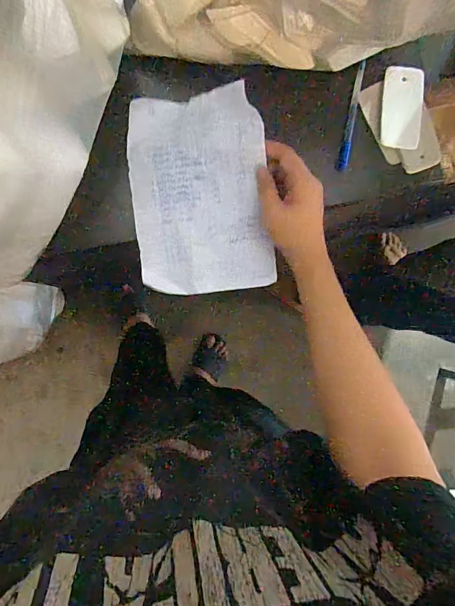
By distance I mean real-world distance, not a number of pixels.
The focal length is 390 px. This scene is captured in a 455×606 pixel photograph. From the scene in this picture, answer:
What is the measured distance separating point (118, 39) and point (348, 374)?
1.321ft

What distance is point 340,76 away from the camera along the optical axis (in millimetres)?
504

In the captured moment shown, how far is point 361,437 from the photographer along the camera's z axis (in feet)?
1.20

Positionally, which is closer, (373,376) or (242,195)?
(373,376)

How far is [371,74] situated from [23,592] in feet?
2.02

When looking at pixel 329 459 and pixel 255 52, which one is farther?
pixel 255 52

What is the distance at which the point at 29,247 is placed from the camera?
15.85 inches

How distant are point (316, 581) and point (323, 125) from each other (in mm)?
477

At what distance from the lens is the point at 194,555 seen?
0.25 meters

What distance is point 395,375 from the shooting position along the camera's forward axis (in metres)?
1.51

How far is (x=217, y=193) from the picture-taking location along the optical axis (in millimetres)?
468

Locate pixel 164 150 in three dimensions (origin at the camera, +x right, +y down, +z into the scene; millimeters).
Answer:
(-75, -181, 470)

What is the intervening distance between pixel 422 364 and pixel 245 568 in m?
1.40

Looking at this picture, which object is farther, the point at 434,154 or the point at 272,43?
the point at 434,154

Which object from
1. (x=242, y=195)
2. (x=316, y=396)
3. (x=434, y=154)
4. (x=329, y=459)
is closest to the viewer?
(x=329, y=459)

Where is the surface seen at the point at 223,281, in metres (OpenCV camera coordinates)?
(-0.005, -0.026, 0.482)

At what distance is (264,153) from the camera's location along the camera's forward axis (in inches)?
17.70

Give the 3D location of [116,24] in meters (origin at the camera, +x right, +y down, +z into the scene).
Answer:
(-0.107, -0.268, 0.379)

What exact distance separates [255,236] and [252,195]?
1.91 inches

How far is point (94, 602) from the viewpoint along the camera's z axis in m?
0.24

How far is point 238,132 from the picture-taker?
1.489 feet

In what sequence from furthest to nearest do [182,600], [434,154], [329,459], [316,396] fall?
[434,154], [316,396], [329,459], [182,600]

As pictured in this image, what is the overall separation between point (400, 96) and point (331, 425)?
42.1 cm
